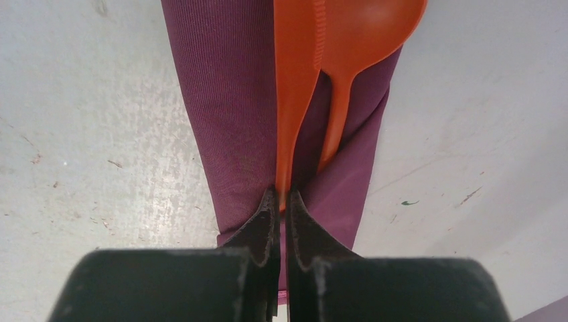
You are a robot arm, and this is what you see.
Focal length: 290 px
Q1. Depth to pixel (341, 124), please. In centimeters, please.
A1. 13.8 cm.

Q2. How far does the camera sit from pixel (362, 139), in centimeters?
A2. 15.0 cm.

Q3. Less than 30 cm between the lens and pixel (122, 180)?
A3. Yep.

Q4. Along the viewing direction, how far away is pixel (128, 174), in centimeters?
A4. 15.7 cm.

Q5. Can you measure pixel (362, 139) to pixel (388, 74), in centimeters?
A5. 3.4 cm.

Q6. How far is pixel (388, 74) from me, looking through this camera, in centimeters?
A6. 13.2 cm.

